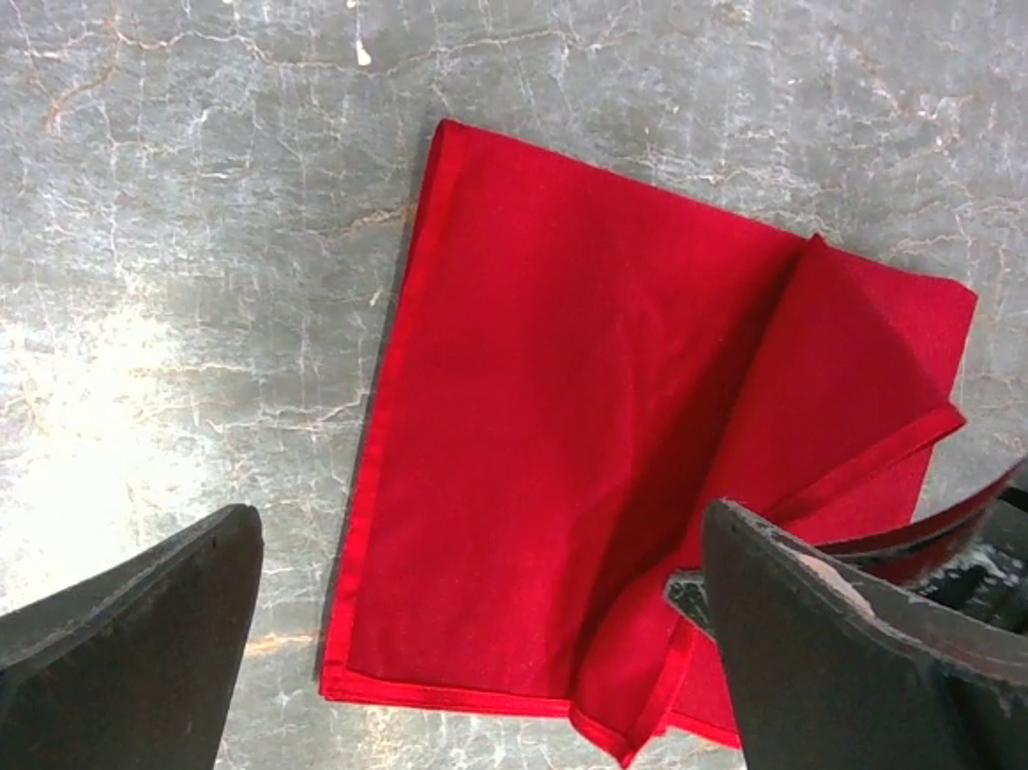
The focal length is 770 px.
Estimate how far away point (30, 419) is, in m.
0.259
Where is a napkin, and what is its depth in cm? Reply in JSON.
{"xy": [559, 387], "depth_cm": 31.5}
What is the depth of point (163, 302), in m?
0.265
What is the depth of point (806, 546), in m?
0.117
